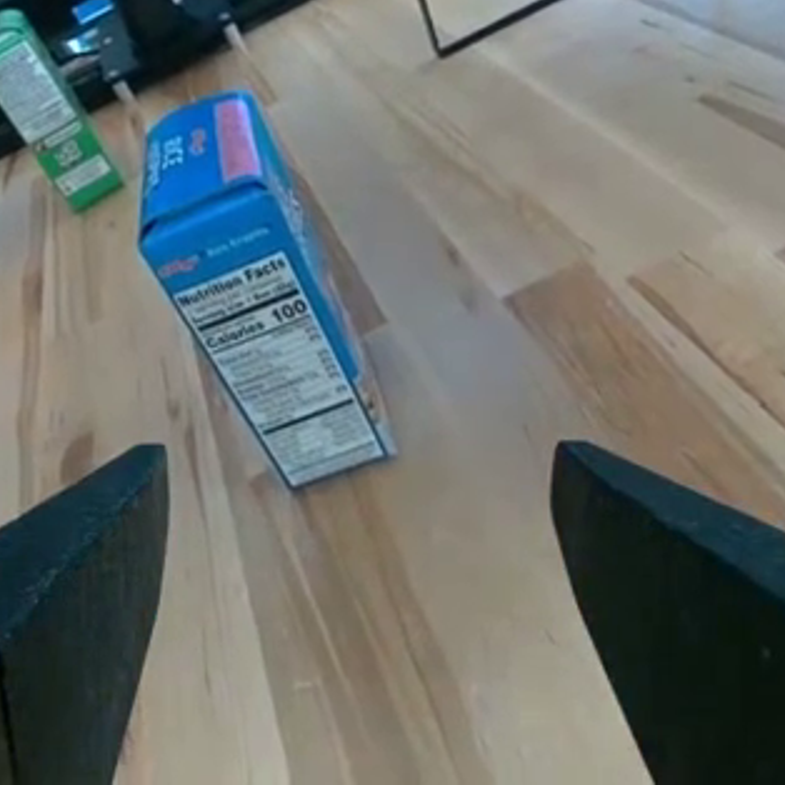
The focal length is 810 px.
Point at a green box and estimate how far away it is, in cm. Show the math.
Position in the image: (13, 63)
Edges: (16, 125), (71, 91)
Size in pixels = sqrt((71 - 16)^2 + (125 - 91)^2) = 65 px
Real size ≈ 4.3 cm
Distance = focal length * real size / size in pixels = 810 * 4.3 / 65 = 53.6 cm
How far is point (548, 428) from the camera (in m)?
0.28
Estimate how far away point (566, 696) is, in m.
0.21
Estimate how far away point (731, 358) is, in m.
0.27
